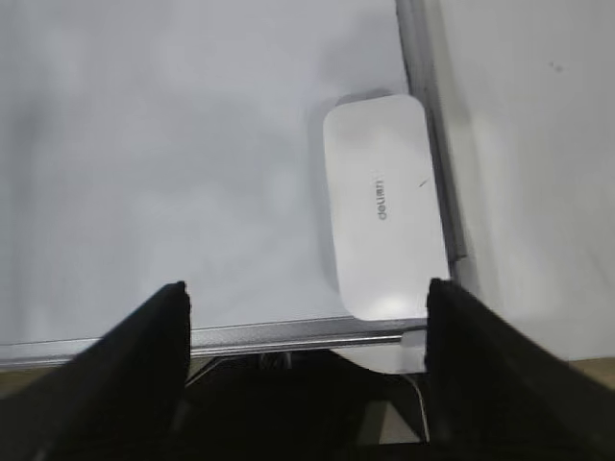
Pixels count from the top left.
Along the camera's viewing axis, the spot at (132, 76) is 0.361 m out.
Between the spot at (43, 411) and the spot at (535, 307), the one lying at greater depth is the spot at (535, 307).
From the lens, the eraser near (383, 206) is about 0.265 m away.
Seen from the camera, the spot at (549, 230) lies at a depth of 0.284 m.
